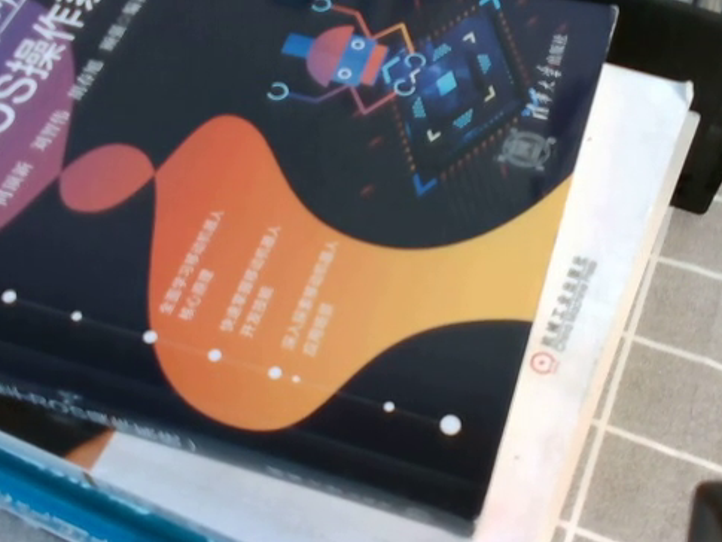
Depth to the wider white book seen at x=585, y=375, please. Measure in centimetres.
23.3 centimetres
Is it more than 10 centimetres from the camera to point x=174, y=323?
yes
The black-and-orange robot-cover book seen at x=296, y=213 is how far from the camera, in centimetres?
24.1 centimetres
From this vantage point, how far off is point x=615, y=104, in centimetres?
28.6 centimetres
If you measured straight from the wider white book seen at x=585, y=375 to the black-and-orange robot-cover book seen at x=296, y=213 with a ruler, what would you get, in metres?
0.087 metres
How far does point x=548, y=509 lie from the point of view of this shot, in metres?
0.212 metres
